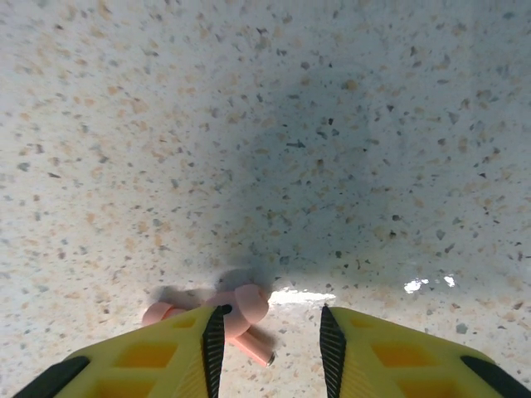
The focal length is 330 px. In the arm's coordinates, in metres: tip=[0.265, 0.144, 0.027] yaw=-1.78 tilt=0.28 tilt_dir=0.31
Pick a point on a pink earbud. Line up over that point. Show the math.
Pink earbud: pixel (246, 307)
Where the gripper would land: (279, 291)
Gap right in the picture: about -0.010 m
Gap up in the picture: about -0.002 m
Picture right, in the arm's axes = (cos(yaw), sin(yaw)) = (cos(-1.78), sin(-1.78)) = (-0.208, -0.978)
Picture up, in the arm's axes = (-sin(yaw), cos(yaw)) = (0.978, -0.208)
Move = gap right * picture right + gap up * picture up = -0.010 * (-0.208, -0.978) + (-0.002) * (0.978, -0.208) = (0.000, 0.010) m
Goal = tip + move = (0.265, 0.144) + (0.000, 0.010) = (0.265, 0.154) m
Length of the move = sqrt(0.000^2 + 0.010^2) = 0.010 m
Lined up before the move (within 0.02 m)? 0.010 < 0.02, so yes
